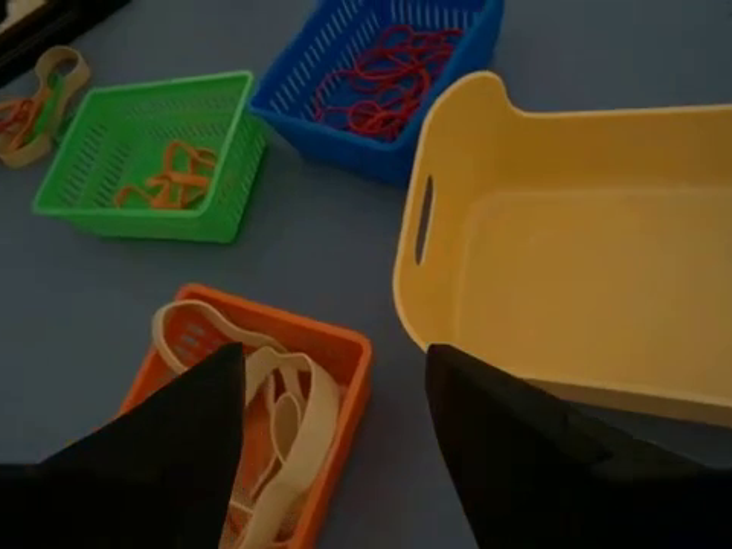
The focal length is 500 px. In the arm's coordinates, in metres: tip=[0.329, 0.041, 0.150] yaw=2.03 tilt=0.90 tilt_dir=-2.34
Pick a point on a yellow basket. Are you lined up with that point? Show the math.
Yellow basket: at (587, 256)
Where the gripper would land if lowered vertically: (445, 452)
Error right in the picture ≈ 0.084 m
Error up in the picture ≈ 0.091 m
Picture right, in the arm's axes = (cos(yaw), sin(yaw)) = (cos(2.03), sin(2.03)) = (-0.443, 0.896)
Picture up, in the arm's axes = (-sin(yaw), cos(yaw)) = (-0.896, -0.443)
Move = error right * picture right + error up * picture up = 0.084 * (-0.443, 0.896) + 0.091 * (-0.896, -0.443) = (-0.119, 0.035) m
Goal = tip + move = (0.329, 0.041) + (-0.119, 0.035) = (0.210, 0.076) m
Distance to move = sqrt((-0.119)^2 + 0.035^2) = 0.124 m
Lined up (within 0.02 m)? 0.124 >= 0.02, so no
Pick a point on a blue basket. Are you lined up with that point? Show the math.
Blue basket: at (346, 23)
Where the gripper would land if lowered vertically: (445, 452)
Error right in the picture ≈ -0.025 m
Error up in the picture ≈ 0.287 m
Picture right, in the arm's axes = (cos(yaw), sin(yaw)) = (cos(2.03), sin(2.03)) = (-0.443, 0.896)
Picture up, in the arm's axes = (-sin(yaw), cos(yaw)) = (-0.896, -0.443)
Move = error right * picture right + error up * picture up = -0.025 * (-0.443, 0.896) + 0.287 * (-0.896, -0.443) = (-0.246, -0.150) m
Goal = tip + move = (0.329, 0.041) + (-0.246, -0.150) = (0.083, -0.109) m
Distance to move = sqrt((-0.246)^2 + (-0.150)^2) = 0.288 m
Lined up (within 0.02 m)? 0.288 >= 0.02, so no
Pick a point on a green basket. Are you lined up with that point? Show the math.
Green basket: at (188, 109)
Where the gripper would land if lowered vertically: (445, 452)
Error right in the picture ≈ -0.146 m
Error up in the picture ≈ 0.245 m
Picture right, in the arm's axes = (cos(yaw), sin(yaw)) = (cos(2.03), sin(2.03)) = (-0.443, 0.896)
Picture up, in the arm's axes = (-sin(yaw), cos(yaw)) = (-0.896, -0.443)
Move = error right * picture right + error up * picture up = -0.146 * (-0.443, 0.896) + 0.245 * (-0.896, -0.443) = (-0.155, -0.239) m
Goal = tip + move = (0.329, 0.041) + (-0.155, -0.239) = (0.174, -0.198) m
Distance to move = sqrt((-0.155)^2 + (-0.239)^2) = 0.285 m
Lined up (within 0.02 m)? 0.285 >= 0.02, so no
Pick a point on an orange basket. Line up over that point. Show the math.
Orange basket: at (337, 345)
Where the gripper would land if lowered vertically: (445, 452)
Error right in the picture ≈ -0.037 m
Error up in the picture ≈ 0.045 m
Picture right, in the arm's axes = (cos(yaw), sin(yaw)) = (cos(2.03), sin(2.03)) = (-0.443, 0.896)
Picture up, in the arm's axes = (-sin(yaw), cos(yaw)) = (-0.896, -0.443)
Move = error right * picture right + error up * picture up = -0.037 * (-0.443, 0.896) + 0.045 * (-0.896, -0.443) = (-0.024, -0.053) m
Goal = tip + move = (0.329, 0.041) + (-0.024, -0.053) = (0.305, -0.012) m
Distance to move = sqrt((-0.024)^2 + (-0.053)^2) = 0.058 m
Lined up already (within 0.02 m)? 0.058 >= 0.02, so no
